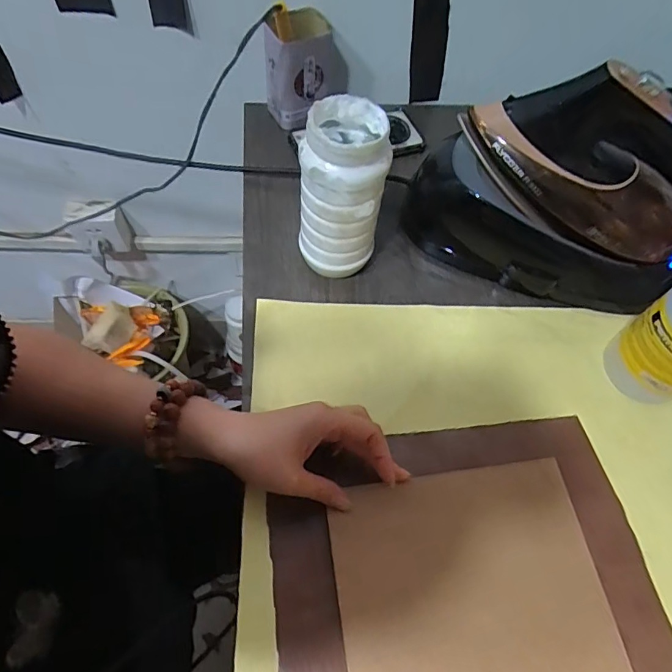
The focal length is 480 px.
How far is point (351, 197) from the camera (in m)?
0.423
